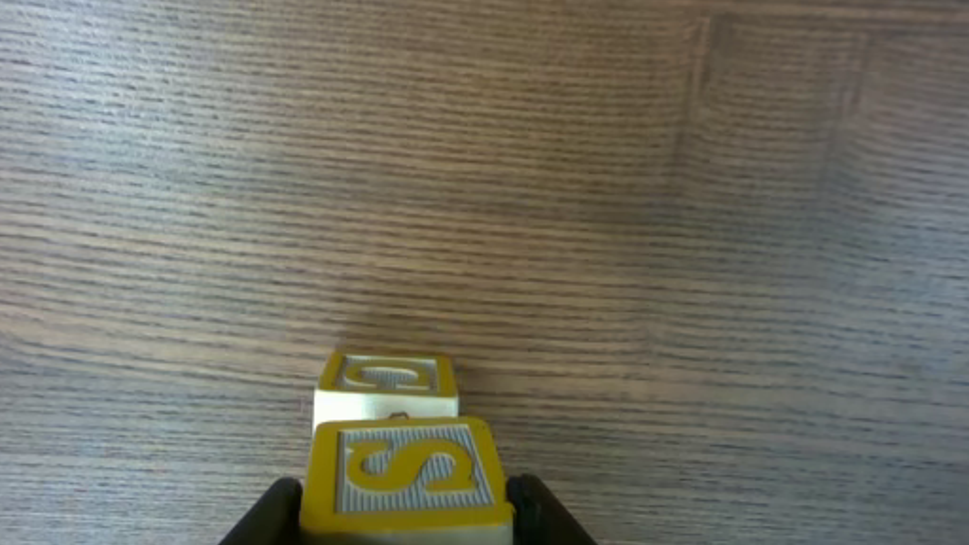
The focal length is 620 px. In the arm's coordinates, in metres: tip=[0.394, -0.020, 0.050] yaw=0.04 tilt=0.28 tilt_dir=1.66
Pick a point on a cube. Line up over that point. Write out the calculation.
Cube: at (404, 521)
Spot straight below the gripper: (402, 510)
Offset right in the picture ≈ 0.000 m
Offset up in the picture ≈ 0.006 m
Picture right, in the arm's axes = (cos(yaw), sin(yaw)) = (cos(0.04), sin(0.04)) = (0.999, 0.040)
Picture up, in the arm's axes = (-sin(yaw), cos(yaw)) = (-0.040, 0.999)
Move = offset right × picture right + offset up × picture up = 0.000 × (0.999, 0.040) + 0.006 × (-0.040, 0.999) = (0.000, 0.006) m
Goal = tip + move = (0.394, -0.020) + (0.000, 0.006) = (0.394, -0.014) m
Length of the move = √(0.000² + 0.006²) = 0.006 m
Lined up already (within 0.02 m)? 0.006 < 0.02, so yes
